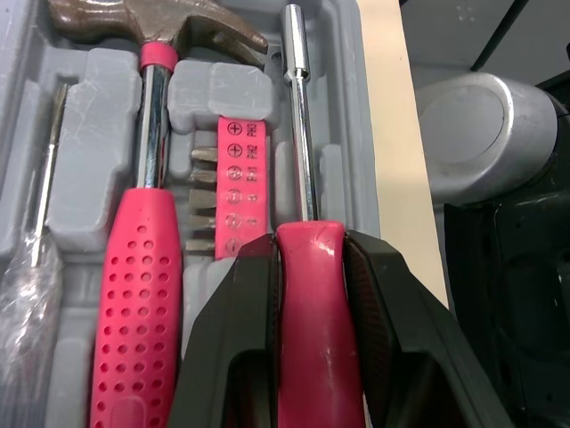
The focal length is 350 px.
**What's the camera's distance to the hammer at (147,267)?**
Estimated at 101 mm.

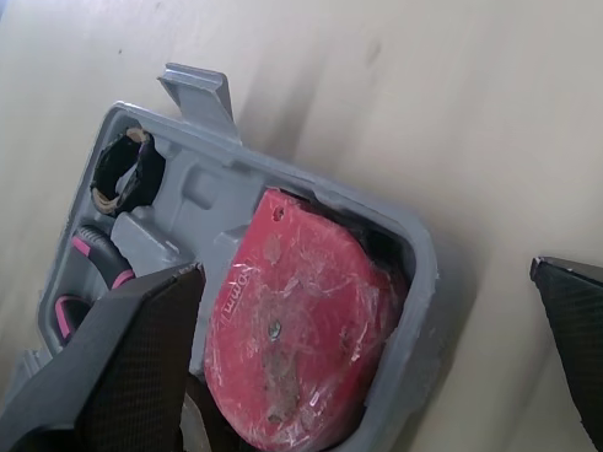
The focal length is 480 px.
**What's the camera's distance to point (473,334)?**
Estimated at 106 mm.

